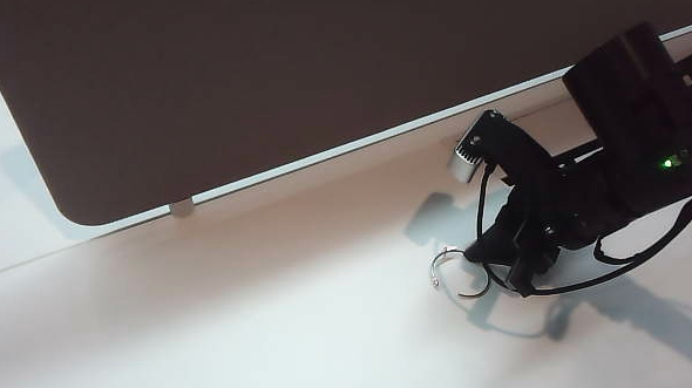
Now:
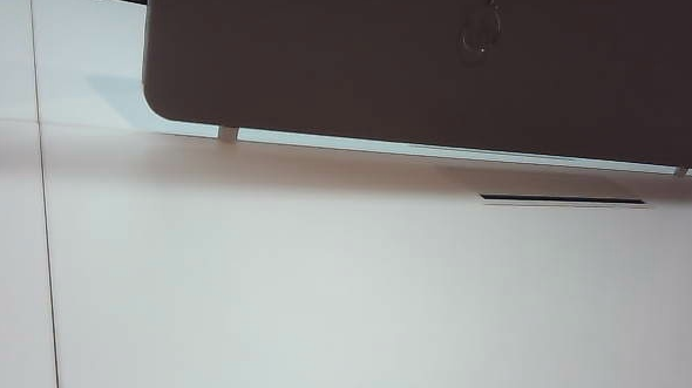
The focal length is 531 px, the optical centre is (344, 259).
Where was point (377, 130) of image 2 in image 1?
[359, 131]
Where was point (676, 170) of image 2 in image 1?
out of view
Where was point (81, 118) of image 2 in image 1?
[7, 251]
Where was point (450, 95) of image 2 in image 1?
[443, 54]
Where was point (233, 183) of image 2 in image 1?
[203, 298]
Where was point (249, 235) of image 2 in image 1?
out of view
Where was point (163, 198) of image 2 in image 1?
[125, 371]
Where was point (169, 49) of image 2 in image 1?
[67, 162]
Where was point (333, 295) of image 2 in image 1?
out of view
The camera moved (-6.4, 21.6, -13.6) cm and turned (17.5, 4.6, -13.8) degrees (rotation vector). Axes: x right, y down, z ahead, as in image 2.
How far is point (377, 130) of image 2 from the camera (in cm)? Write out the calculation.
Match in image 1: (359, 131)
Lens distortion: small
Corrected for the turn = (359, 131) rotated by (-17.5, -4.6, 13.8) degrees = (327, 296)
Parallax in y = 296 - 130 = 166 px
Pixels from centre = 296 - 259 = 37 px
Depth = (focal length × move down - pixels from centre × move ahead) / parallax = (531 × 21.6 - 37 × (-13.6)) / 166 = (11469.6 - (-503.2)) / 166 = 11972.8 / 166 = 72.1 cm
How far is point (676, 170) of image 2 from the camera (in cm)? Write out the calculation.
Match in image 1: out of view, so can't triangulate
Depth ≈ 114.7 cm
